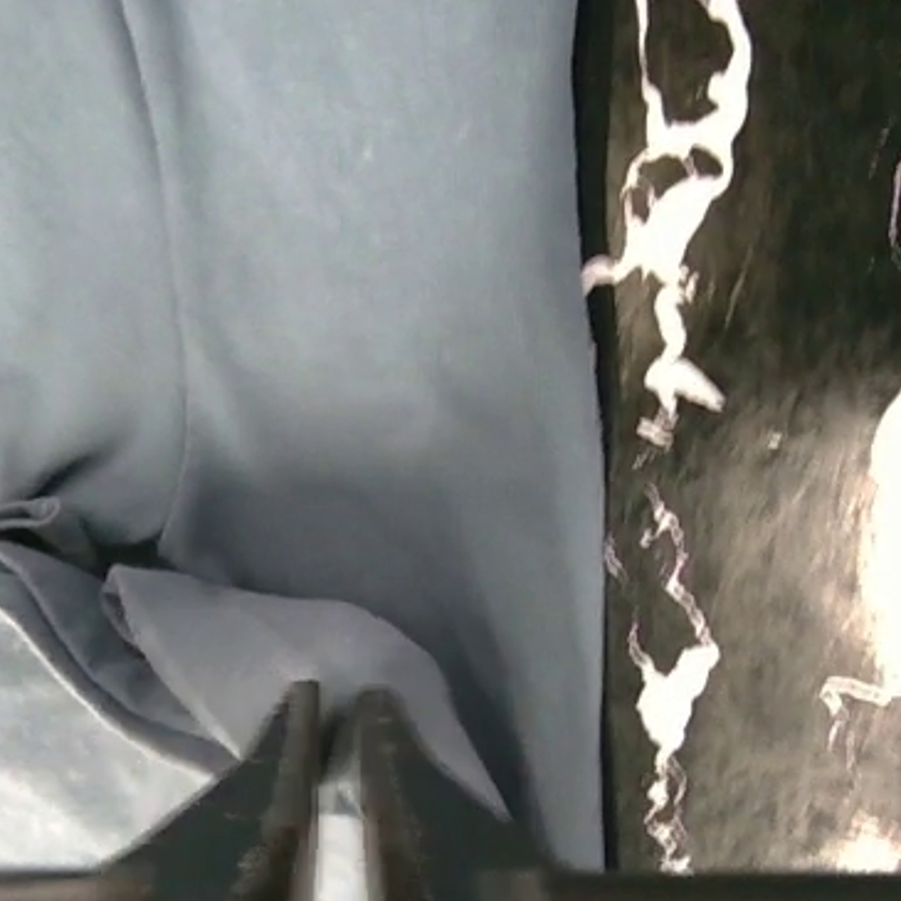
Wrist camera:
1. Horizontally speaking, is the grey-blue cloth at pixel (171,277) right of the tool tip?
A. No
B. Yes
A
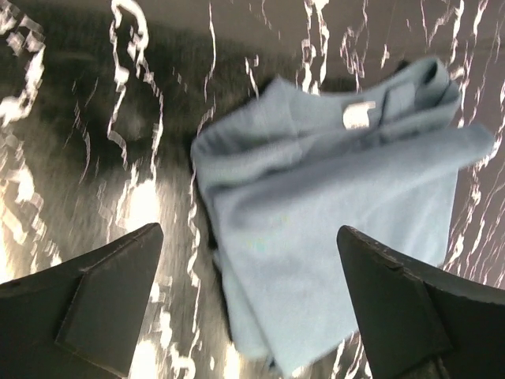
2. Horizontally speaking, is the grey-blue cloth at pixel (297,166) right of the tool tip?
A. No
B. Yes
B
